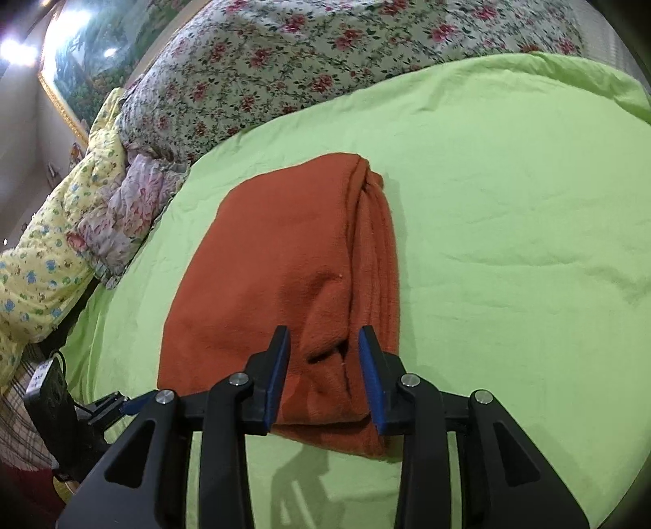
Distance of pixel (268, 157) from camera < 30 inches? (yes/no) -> Yes
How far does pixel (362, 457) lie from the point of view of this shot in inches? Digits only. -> 4.4
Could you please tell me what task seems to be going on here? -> Folding cloth on a bed
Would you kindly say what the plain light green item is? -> A bedsheet
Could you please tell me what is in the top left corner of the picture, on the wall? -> It is a framed picture with a gold-coloured frame.
